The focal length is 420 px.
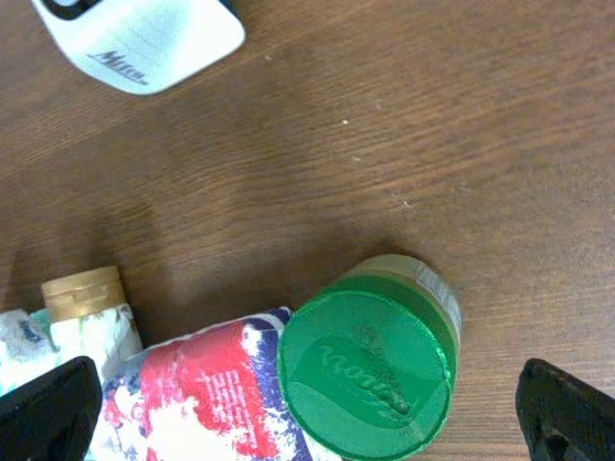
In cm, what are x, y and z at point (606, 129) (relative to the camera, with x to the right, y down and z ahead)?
(13.5, -4.5, 18.7)

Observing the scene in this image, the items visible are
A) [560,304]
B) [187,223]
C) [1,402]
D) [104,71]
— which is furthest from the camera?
[187,223]

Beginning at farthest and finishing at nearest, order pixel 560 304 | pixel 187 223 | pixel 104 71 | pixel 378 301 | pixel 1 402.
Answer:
1. pixel 187 223
2. pixel 104 71
3. pixel 560 304
4. pixel 378 301
5. pixel 1 402

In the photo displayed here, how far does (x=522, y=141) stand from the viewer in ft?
0.655

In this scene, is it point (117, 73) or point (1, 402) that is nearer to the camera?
point (1, 402)

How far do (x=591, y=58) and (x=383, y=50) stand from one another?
0.312 feet

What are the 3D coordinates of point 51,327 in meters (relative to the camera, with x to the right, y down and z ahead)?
(-0.162, 0.061, 0.260)

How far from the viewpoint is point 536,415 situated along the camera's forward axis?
0.288ft

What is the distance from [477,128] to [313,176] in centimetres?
9.0

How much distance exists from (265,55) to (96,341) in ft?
0.673

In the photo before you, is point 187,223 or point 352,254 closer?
point 352,254

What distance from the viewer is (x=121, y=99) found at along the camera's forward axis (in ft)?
0.938

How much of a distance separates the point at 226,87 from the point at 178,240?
0.104 m

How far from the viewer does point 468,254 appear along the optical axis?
0.701 feet

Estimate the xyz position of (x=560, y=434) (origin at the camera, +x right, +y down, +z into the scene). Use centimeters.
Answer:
(4.9, 3.9, 8.0)

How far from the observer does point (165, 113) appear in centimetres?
27.3

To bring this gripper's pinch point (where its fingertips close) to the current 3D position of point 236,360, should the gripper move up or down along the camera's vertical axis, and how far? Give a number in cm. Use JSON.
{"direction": "down", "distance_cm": 3.0}

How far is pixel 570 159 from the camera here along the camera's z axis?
193mm

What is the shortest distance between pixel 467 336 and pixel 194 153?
0.195m

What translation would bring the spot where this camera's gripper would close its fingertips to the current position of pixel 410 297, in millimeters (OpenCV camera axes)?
(38, -11, 54)

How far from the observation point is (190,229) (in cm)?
27.5

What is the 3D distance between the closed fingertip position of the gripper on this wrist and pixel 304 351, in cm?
6.4

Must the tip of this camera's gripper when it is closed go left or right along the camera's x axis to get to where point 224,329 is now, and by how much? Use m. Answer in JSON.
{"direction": "left", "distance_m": 0.043}

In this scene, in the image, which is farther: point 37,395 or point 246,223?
point 246,223

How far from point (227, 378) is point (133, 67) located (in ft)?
0.593

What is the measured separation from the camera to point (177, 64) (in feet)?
0.802

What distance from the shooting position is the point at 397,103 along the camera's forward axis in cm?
21.9
